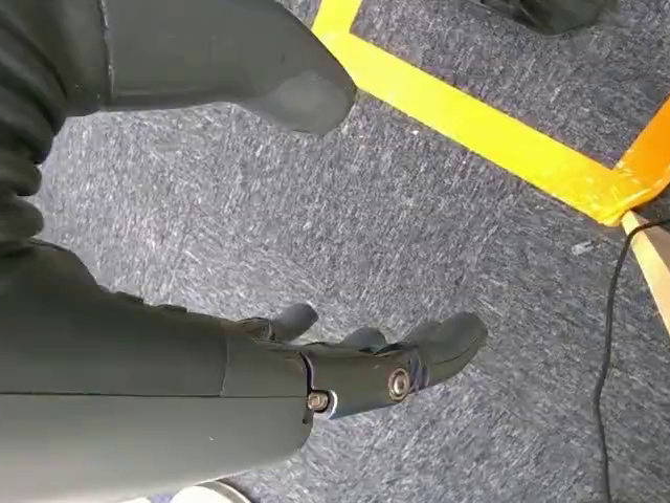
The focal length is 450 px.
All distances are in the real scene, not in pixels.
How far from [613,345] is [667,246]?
0.899 ft

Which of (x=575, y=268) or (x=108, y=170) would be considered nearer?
(x=575, y=268)

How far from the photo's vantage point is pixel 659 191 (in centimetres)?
54.1

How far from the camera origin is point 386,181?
0.723m

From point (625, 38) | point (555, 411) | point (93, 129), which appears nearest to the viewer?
point (625, 38)

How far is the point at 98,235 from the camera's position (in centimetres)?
111.2

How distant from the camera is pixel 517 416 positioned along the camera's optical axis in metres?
0.699

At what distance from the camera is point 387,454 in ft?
2.765

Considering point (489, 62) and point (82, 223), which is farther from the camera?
point (82, 223)

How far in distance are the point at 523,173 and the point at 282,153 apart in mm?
409

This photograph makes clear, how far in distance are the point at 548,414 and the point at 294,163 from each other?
1.906 feet

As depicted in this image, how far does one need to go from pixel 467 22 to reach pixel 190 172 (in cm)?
58.6

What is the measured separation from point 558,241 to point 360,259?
1.033ft

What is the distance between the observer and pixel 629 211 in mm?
556

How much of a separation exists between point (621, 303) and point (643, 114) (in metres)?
0.247

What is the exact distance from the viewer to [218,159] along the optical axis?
883 mm

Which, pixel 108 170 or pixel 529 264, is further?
pixel 108 170

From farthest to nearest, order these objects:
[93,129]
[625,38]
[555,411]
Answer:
1. [93,129]
2. [555,411]
3. [625,38]

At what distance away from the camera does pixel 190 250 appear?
97.4cm

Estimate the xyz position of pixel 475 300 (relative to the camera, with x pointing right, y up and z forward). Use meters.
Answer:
(0.220, -0.076, 0.693)

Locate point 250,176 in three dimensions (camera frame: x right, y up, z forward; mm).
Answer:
(-155, 139, 853)

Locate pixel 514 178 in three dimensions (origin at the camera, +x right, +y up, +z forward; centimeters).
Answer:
(25.4, 10.3, 62.6)

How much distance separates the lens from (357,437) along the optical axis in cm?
86.9
